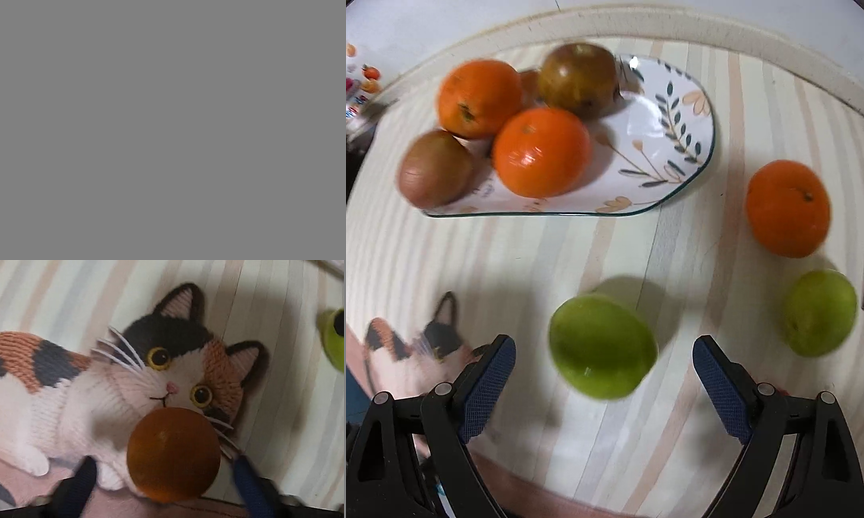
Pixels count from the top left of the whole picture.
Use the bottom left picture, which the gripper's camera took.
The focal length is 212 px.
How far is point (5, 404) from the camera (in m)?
0.138
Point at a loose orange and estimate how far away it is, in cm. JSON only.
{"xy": [173, 454], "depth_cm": 9.5}
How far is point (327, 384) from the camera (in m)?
0.146
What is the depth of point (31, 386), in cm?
13.9
